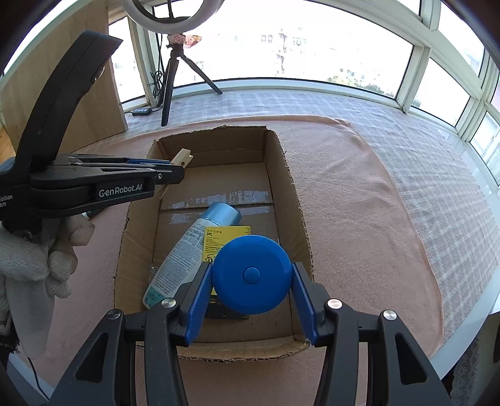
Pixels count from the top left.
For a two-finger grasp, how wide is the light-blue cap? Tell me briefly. About 3.8 centimeters, judging by the image.
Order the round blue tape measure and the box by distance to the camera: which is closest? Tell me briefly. The round blue tape measure.
